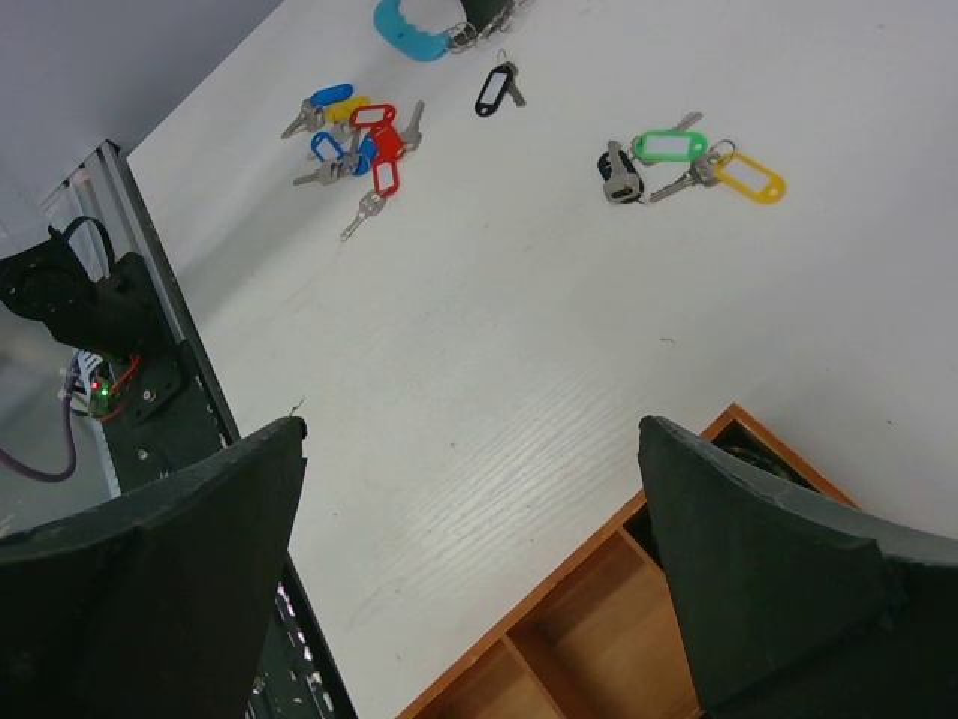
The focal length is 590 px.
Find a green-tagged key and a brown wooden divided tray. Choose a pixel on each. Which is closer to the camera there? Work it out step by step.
Green-tagged key: at (660, 146), depth ≈ 41.1 cm
Brown wooden divided tray: at (587, 647), depth ≈ 32.9 cm
Comparison: 32.9 < 41.1
Closer: brown wooden divided tray
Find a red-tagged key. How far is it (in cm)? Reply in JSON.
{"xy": [383, 168], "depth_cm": 51.3}
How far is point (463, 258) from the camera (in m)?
0.452
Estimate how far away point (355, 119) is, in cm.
54.6
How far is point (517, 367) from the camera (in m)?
0.406
